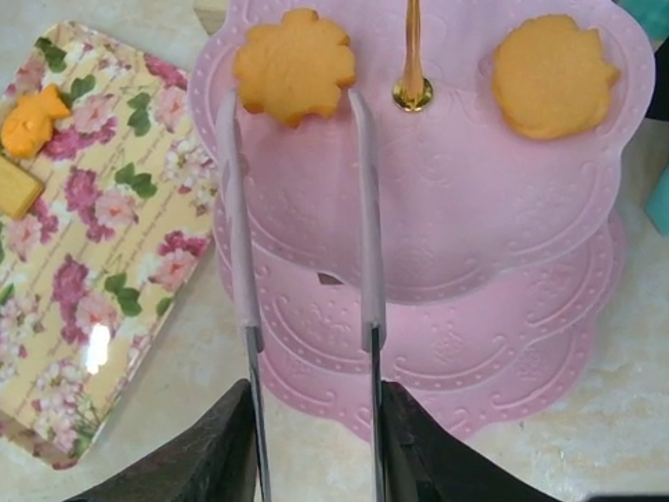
If every pixel's x is replaced by the image width minus x, which side of the flower-shaped orange pastry at (295, 65) does the top tier land on, left or right?
left

In OpenGL-style texture coordinates with v = 0 at the bottom of the image, which has the greater v, the flower-shaped orange pastry at (295, 65) or the top tier?
the flower-shaped orange pastry

Were the top tier and the round orange pastry at (554, 73) swapped, would the camera then see the top tier to the right or left of the round orange pastry at (554, 73)?
right

If a tape measure were stretched from the round orange pastry at (554, 73) to the flower-shaped orange pastry at (295, 65), which way would it unroll in the image, left or right?
left

